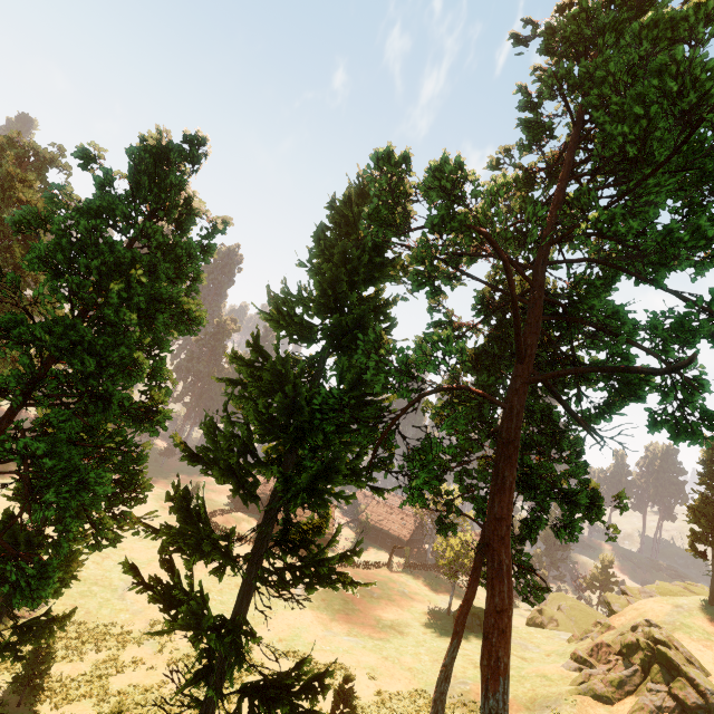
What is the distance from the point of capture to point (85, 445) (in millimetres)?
11516

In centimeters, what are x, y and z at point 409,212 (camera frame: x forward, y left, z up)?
(1580, -234, 639)

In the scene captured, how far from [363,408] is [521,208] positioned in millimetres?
13212

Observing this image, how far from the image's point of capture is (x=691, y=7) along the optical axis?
1091 centimetres

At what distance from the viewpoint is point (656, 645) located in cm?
2700

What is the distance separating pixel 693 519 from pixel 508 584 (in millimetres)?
40735

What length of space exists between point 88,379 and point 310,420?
314 inches

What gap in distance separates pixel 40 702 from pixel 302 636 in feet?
64.7

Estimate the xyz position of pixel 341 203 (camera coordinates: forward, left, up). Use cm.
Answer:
(1892, 80, 813)

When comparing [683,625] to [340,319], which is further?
[683,625]

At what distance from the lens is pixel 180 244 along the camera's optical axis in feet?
37.6

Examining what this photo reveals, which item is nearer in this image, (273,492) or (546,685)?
(273,492)

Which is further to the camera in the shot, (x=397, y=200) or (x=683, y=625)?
(x=683, y=625)

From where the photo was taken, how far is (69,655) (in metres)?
24.1

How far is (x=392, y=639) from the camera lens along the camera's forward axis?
3700 centimetres

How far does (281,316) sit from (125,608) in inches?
1233

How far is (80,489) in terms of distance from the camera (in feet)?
30.6

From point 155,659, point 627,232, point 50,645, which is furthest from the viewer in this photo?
point 155,659

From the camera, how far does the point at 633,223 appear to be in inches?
482

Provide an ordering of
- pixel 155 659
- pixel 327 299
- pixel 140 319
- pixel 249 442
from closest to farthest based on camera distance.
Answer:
pixel 140 319
pixel 249 442
pixel 327 299
pixel 155 659

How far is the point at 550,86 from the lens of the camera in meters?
17.0

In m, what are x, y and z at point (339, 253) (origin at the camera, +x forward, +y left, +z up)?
(18.58, 0.90, 5.37)

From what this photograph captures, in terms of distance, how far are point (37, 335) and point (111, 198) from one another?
514 cm
